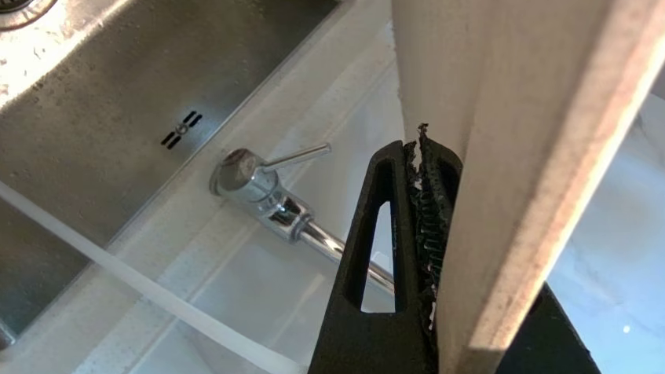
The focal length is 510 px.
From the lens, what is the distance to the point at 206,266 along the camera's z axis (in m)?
0.586

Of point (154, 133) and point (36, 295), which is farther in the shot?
point (154, 133)

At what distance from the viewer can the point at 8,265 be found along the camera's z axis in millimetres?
498

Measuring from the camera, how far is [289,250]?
59.4cm

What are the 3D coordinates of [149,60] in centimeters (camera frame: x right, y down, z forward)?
(-20.6, -14.2, 58.0)

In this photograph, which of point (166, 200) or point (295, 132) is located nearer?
point (166, 200)

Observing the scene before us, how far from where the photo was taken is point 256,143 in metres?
0.593

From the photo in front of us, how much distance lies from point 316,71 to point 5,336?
1.353ft

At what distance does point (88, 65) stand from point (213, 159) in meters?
0.185

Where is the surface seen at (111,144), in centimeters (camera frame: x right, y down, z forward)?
(-23.1, -4.5, 54.4)

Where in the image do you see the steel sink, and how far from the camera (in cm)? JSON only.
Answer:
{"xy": [105, 97], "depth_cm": 56.4}

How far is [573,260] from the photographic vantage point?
56.4cm

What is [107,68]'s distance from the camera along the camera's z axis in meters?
0.577

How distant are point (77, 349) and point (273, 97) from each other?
0.327 metres

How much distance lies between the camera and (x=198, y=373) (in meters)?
0.545

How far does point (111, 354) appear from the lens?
1.802ft

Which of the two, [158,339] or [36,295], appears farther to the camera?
[158,339]

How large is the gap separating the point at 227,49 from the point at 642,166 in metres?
0.530
